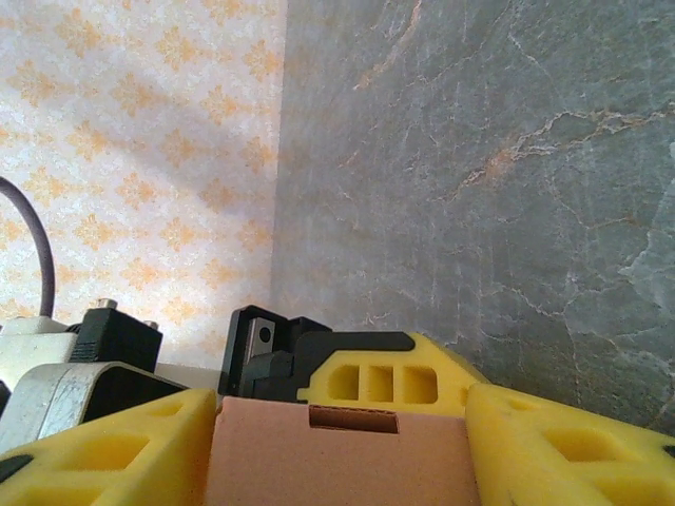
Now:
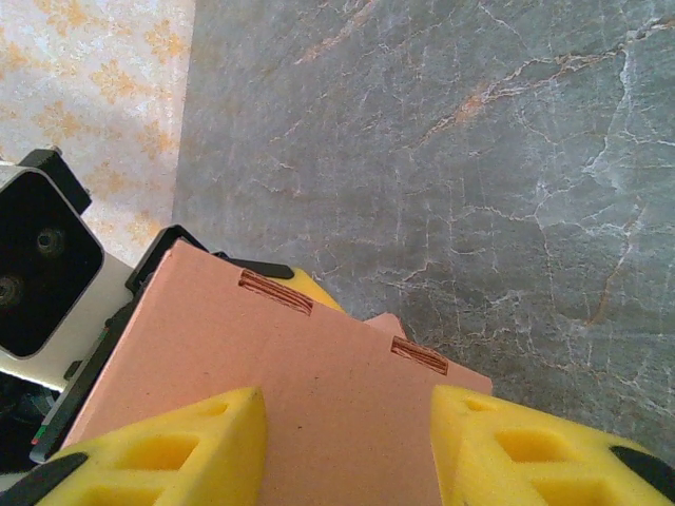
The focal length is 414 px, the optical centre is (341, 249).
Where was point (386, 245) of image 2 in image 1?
[423, 304]
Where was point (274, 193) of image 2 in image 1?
[339, 222]
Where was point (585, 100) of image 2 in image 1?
[625, 176]
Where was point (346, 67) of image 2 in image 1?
[392, 98]
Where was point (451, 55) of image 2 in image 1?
[482, 96]
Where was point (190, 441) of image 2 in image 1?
on the gripper
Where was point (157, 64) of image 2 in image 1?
[256, 83]
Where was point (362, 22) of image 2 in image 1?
[404, 49]
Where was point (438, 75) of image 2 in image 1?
[469, 118]
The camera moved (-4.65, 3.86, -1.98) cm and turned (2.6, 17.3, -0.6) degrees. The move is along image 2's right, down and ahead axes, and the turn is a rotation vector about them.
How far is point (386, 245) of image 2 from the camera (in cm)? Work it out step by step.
Match in image 1: (423, 304)
Lens distortion: small
Corrected for the turn = (423, 304) rotated by (-2.6, -17.3, 0.6) degrees = (296, 323)
Parallax in x = 296 - 386 = -90 px
Pixels from centre = 296 - 341 = -45 px
Depth = (focal length * move right - pixels from centre * move ahead) / parallax = (414 * (-4.65) - (-45) * (-1.98)) / (-90) = (-1925.1 - 89.1) / (-90) = -2014.2 / (-90) = 22.4 cm
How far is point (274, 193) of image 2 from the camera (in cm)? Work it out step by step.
Match in image 1: (339, 222)
Lens distortion: small
Corrected for the turn = (339, 222) rotated by (-2.6, -17.3, 0.6) degrees = (210, 239)
Parallax in x = 210 - 274 = -64 px
Pixels from centre = 210 - 341 = -131 px
Depth = (focal length * move right - pixels from centre * move ahead) / parallax = (414 * (-4.65) - (-131) * (-1.98)) / (-64) = (-1925.1 - 259.38) / (-64) = -2184.48 / (-64) = 34.1 cm
